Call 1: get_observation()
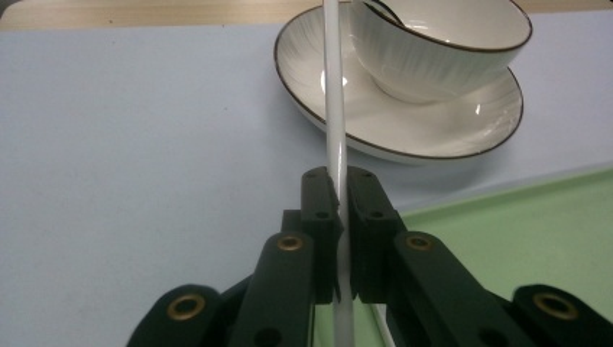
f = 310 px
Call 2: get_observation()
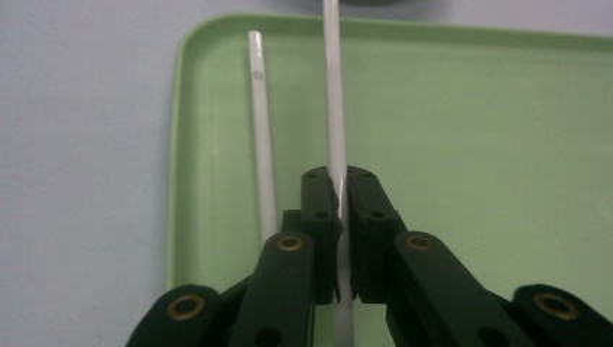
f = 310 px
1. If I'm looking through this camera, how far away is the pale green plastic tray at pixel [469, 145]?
approx. 0.162 m
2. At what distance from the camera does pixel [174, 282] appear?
approx. 0.098 m
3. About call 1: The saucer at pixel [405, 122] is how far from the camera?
approx. 0.228 m
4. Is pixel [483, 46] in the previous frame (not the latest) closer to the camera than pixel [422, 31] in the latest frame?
no
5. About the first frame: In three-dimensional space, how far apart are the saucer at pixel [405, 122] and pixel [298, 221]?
approx. 0.169 m
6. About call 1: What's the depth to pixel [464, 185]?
approx. 0.208 m
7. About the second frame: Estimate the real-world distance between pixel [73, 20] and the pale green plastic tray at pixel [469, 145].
approx. 0.211 m
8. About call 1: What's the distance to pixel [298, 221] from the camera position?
approx. 0.084 m
